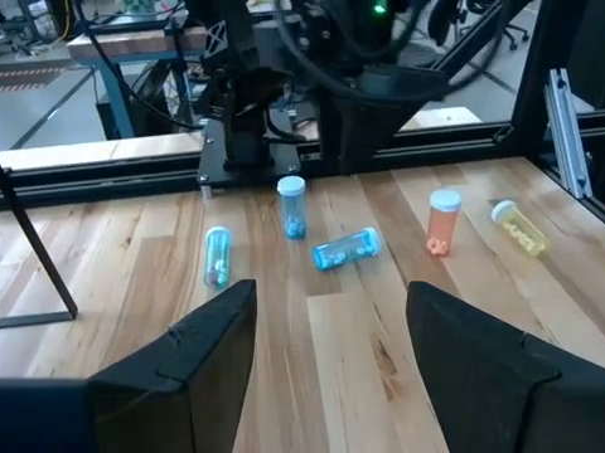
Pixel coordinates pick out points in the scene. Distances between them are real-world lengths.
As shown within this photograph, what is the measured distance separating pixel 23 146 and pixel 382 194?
2984mm

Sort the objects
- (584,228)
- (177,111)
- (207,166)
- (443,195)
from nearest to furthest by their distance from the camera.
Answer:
(443,195) < (584,228) < (207,166) < (177,111)

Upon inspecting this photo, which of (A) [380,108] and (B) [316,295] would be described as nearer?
(B) [316,295]

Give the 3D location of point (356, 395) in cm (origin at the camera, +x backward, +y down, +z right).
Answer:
(-27.9, 11.6, 3.7)

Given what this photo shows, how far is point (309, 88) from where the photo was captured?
0.447 metres

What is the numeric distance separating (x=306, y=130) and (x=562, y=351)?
60.0 centimetres

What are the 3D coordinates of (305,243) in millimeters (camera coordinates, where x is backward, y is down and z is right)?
(-415, 17, 3)

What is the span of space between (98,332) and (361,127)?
345 millimetres

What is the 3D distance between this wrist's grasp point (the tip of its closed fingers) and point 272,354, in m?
0.217

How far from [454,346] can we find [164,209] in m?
0.444

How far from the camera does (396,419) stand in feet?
0.863

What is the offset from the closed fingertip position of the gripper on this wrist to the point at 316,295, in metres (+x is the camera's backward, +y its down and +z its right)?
(-0.247, 0.040, 0.003)

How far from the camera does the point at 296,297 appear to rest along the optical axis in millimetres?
355

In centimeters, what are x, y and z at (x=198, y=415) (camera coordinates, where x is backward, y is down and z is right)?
(-6.0, 2.8, -1.5)

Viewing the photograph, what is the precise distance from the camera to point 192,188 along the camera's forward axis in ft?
1.664

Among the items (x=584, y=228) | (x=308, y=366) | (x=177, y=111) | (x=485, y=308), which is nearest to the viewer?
(x=308, y=366)

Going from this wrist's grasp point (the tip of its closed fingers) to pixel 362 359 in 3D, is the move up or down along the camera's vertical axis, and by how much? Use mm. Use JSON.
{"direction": "down", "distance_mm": 79}

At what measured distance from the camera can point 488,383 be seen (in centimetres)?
7.0

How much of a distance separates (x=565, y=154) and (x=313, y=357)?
384 mm

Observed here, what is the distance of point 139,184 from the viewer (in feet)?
1.646

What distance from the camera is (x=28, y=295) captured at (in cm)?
37.6

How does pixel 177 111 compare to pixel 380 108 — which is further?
pixel 177 111

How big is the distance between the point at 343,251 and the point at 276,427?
171mm

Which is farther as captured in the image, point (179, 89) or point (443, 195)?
point (179, 89)

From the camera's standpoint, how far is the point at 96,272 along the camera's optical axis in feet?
1.303

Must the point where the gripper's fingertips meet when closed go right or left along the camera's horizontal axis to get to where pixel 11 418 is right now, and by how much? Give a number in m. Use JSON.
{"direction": "left", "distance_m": 0.035}

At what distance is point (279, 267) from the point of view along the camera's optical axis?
38.9cm
